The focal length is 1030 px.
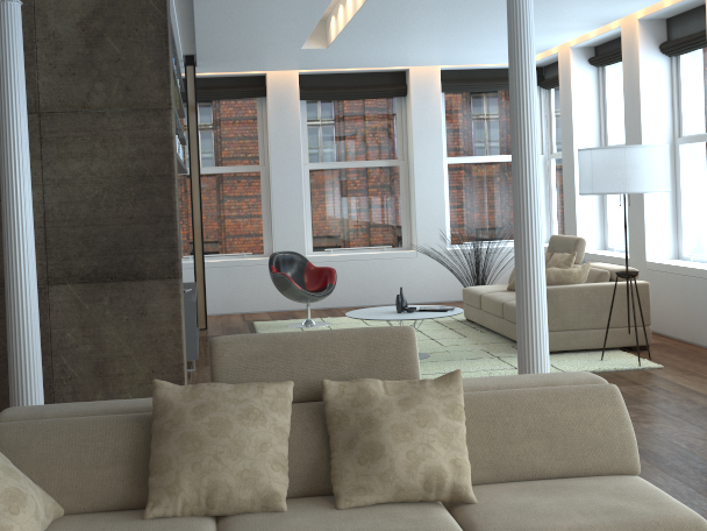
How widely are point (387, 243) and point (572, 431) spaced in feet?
31.7

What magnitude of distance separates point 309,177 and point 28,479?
10084mm

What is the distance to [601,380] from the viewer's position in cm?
409

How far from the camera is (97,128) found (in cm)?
598

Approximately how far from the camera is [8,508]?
125 inches

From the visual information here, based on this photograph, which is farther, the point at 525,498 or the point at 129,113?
the point at 129,113

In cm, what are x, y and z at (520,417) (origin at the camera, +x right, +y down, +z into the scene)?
(62, 56, 388)

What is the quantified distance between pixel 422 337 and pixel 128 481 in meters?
6.71

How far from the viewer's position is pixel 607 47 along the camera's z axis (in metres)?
11.4

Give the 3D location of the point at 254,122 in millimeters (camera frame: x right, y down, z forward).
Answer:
(-1282, -1837, 13186)

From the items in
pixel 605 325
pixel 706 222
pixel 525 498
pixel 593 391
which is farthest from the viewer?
pixel 706 222

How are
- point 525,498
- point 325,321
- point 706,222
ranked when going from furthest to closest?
point 325,321 → point 706,222 → point 525,498

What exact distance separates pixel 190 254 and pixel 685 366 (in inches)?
271

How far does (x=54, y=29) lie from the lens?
5.90 metres

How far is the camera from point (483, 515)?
11.3 ft

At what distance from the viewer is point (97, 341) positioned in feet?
19.9

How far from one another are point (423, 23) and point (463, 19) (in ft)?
1.25

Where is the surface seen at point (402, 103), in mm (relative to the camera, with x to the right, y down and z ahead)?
(643, -2117, 13405)

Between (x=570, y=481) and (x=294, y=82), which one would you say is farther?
(x=294, y=82)

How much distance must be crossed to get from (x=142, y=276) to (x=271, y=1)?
300cm

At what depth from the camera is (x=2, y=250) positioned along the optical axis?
234 inches

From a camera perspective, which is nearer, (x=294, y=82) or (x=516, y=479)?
(x=516, y=479)

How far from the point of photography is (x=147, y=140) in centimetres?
602
